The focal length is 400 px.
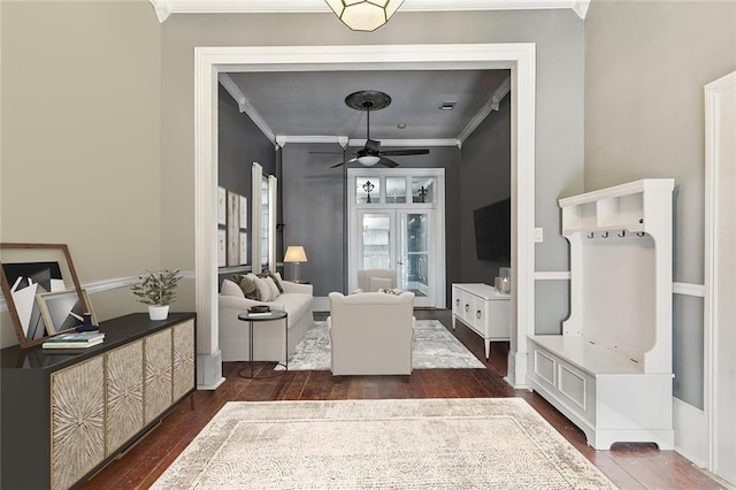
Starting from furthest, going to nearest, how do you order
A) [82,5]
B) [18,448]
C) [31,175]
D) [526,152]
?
[526,152] → [82,5] → [31,175] → [18,448]

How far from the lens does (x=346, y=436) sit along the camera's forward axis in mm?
2607

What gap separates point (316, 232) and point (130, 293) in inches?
191

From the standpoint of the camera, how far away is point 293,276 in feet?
25.0

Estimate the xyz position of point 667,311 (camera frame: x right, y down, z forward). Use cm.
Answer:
(181, 40, 242)

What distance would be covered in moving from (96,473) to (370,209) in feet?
21.4

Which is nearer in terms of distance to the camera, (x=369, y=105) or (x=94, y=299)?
(x=94, y=299)

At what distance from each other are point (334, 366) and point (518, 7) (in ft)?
11.9

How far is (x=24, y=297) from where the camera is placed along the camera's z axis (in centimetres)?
213

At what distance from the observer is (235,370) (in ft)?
13.3

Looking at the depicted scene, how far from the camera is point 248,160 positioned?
237 inches

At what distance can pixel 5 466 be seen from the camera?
1.68 meters

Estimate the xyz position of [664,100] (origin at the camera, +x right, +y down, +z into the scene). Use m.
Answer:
(1.91, -0.93, 2.59)

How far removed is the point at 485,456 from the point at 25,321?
2.64 m

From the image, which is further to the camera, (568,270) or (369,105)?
(369,105)

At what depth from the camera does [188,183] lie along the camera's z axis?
3.55 m

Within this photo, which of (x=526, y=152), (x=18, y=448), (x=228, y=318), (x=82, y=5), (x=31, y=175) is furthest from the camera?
(x=228, y=318)

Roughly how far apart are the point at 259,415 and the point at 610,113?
11.7 feet

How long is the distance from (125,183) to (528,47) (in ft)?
11.6

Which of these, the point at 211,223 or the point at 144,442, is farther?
the point at 211,223

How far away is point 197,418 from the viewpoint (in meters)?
2.94

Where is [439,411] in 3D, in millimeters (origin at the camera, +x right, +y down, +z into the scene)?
(539, 1246, 3012)

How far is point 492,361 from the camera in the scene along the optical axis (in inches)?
171
